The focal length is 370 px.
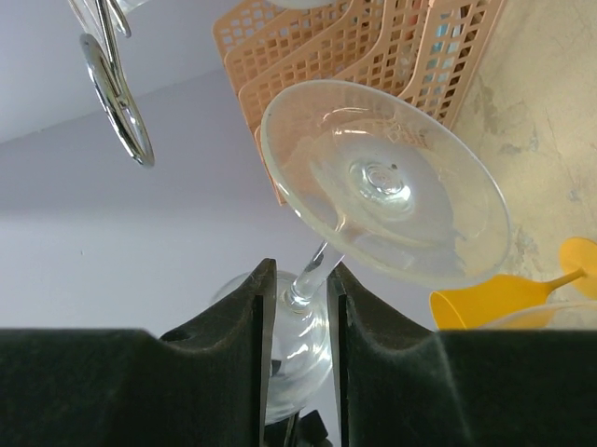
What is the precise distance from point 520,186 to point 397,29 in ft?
0.804

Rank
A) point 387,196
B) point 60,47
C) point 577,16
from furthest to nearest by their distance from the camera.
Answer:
point 60,47, point 577,16, point 387,196

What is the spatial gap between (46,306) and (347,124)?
2.589 feet

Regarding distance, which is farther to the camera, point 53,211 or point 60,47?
point 53,211

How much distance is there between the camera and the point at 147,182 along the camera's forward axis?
767 millimetres

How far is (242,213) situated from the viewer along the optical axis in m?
0.754

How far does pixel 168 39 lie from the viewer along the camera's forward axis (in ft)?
2.266

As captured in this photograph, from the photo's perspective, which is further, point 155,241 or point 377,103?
point 155,241

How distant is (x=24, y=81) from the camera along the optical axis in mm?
658

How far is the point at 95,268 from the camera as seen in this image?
73.2cm

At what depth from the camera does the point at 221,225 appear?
74.9 centimetres

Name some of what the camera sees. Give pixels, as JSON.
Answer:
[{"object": "stem", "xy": [314, 268]}]

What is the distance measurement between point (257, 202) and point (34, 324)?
500 mm

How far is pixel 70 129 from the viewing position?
0.789 meters

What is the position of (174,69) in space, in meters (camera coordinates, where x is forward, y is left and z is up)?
(0.771, 0.276, 0.338)

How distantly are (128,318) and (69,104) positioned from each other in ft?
1.509

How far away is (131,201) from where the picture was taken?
759 mm

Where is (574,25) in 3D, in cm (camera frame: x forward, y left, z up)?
(30.7, -22.8, 17.2)
